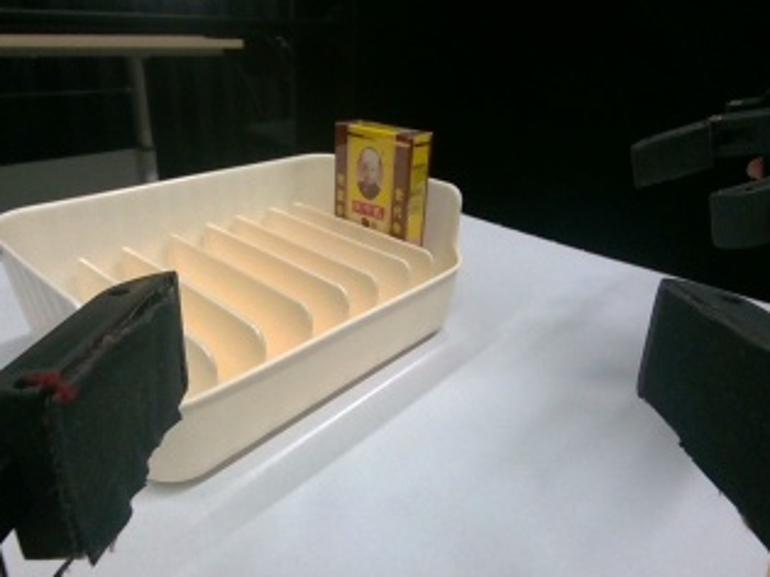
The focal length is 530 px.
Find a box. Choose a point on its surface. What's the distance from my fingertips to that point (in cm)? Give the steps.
Where the fingertips would meet: at (412, 314), depth: about 11.2 cm
Box: at (385, 155), depth: about 31.9 cm
Forward = object depth - fingertip depth = 31.9 - 11.2 = 20.7 cm
Right of the fingertips: about 0.3 cm
Down from the fingertips: about -8.4 cm
Straight-line distance = sqrt(forward^2 + right^2 + down^2) = sqrt(20.7^2 + 0.3^2 + (-8.4)^2) = 22.3 cm
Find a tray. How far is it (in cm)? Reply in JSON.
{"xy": [316, 297], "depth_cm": 27.1}
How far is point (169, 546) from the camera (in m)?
0.20
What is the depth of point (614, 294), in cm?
41.6
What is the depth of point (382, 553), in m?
0.20
